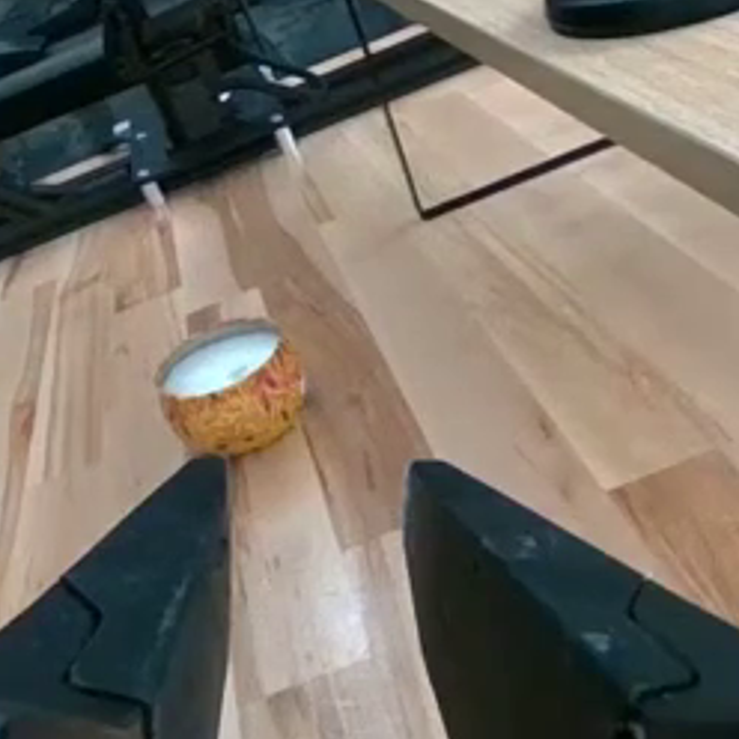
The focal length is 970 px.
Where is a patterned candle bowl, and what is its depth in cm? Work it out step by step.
Location: (233, 370)
Endpoints: (168, 422), (296, 358)
Apparent size = sqrt((296 - 168)^2 + (422 - 358)^2) = 143 px
Physical size: about 6.0 cm
Distance = focal length * physical size / apparent size = 970 * 6.0 / 143 = 40.7 cm
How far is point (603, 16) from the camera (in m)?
0.23
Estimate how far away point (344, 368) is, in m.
0.44
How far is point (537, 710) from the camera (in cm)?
7.1
